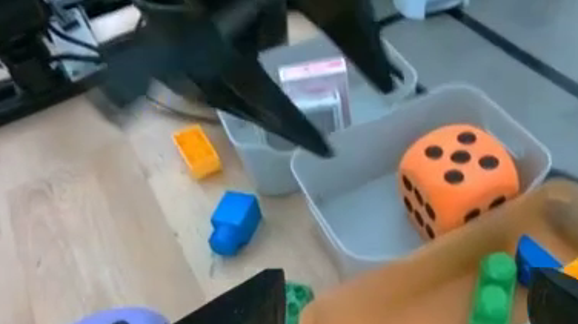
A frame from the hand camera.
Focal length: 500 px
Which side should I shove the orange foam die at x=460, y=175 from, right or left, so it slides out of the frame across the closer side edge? Left
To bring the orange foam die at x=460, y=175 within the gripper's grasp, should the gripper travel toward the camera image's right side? Yes
